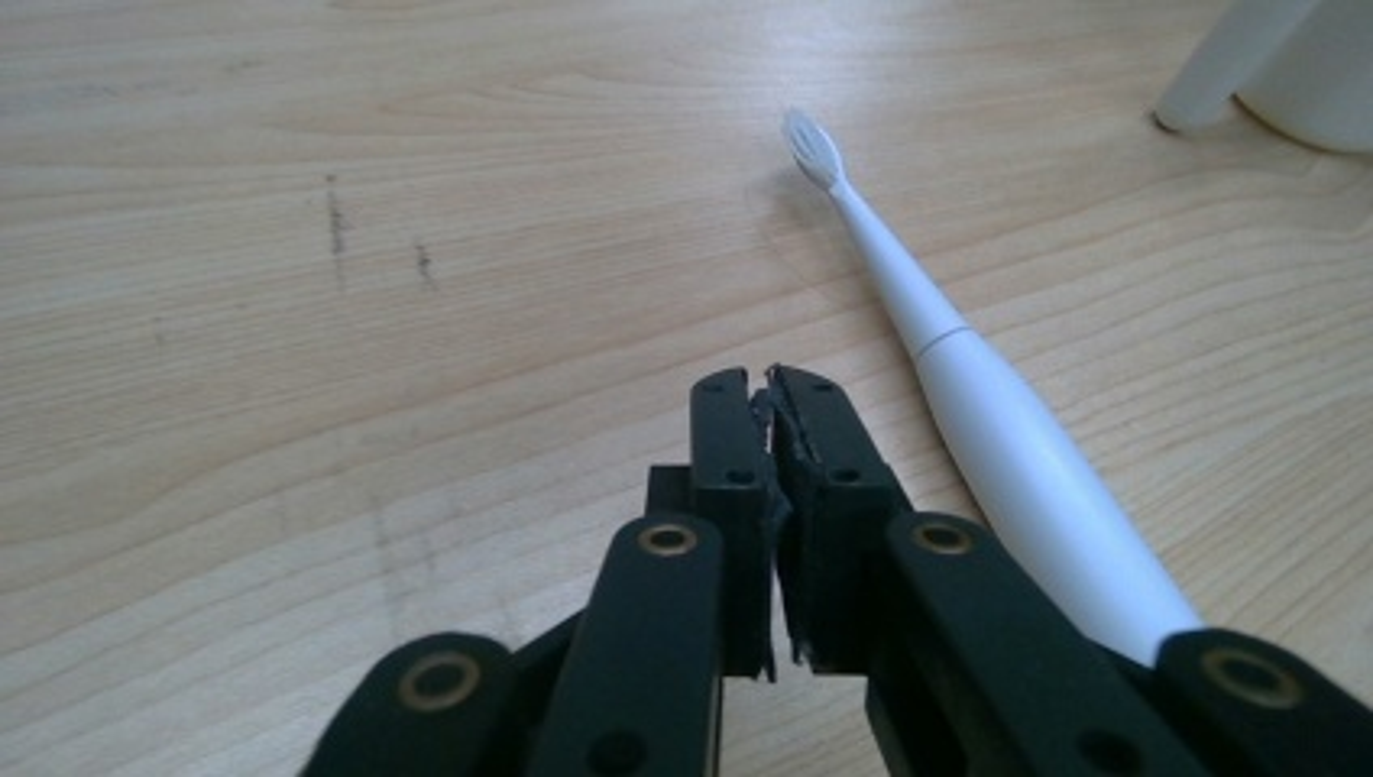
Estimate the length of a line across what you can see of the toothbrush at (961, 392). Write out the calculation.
Physical size ≈ 2.1 cm
Edge pixels: (933, 414), (1006, 361)
Size in pixels = √((1006 - 933)² + (414 - 361)²) = 90 px
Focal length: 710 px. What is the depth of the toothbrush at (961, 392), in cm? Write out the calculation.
Distance from the camera = focal length · physical size / size in pixels = 710 · 2.1 / 90 = 16.6 cm
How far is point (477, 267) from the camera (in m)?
0.187
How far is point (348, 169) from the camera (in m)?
0.200
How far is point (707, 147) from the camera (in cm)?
21.8
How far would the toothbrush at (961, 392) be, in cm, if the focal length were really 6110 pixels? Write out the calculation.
Distance from the camera = focal length · physical size / size in pixels = 6110 · 2.1 / 90 = 142.6 cm
